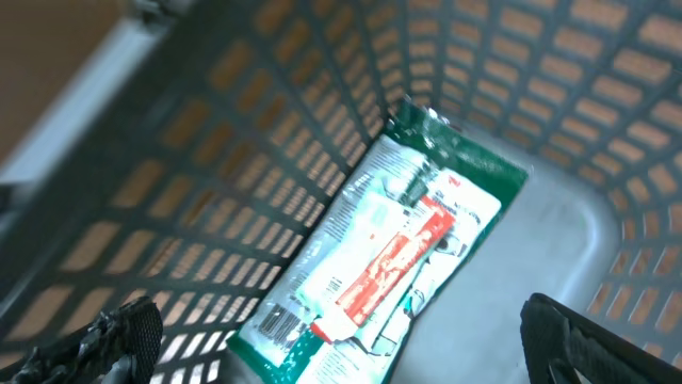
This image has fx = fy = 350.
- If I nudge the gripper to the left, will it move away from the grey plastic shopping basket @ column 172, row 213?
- nope
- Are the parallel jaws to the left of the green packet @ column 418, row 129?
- yep
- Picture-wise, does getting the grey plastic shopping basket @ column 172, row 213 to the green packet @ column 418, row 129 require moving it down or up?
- up
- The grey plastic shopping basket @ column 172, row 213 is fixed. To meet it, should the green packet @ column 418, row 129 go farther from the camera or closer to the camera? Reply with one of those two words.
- closer
